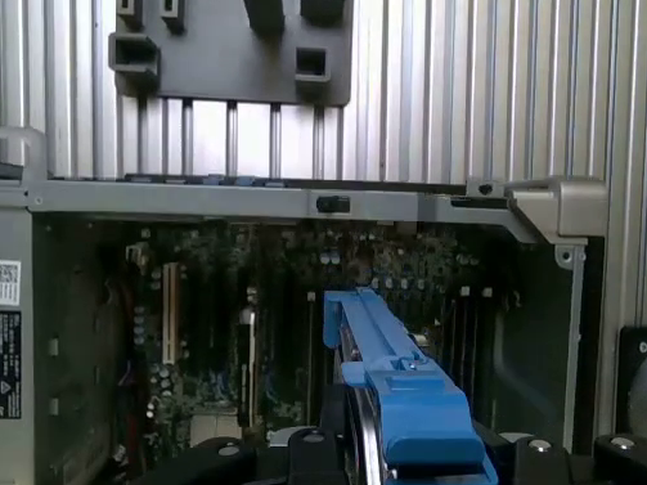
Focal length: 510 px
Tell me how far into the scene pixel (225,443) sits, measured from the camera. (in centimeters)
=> I'd estimate 11.5 centimeters.
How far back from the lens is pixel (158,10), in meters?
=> It's 0.449 meters away.
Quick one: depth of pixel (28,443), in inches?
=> Depth: 11.8 inches.
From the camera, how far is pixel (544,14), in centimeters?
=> Close to 47.6 centimeters.
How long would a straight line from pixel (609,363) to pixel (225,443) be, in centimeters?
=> About 50.0 centimeters.
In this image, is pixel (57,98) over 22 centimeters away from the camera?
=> Yes.
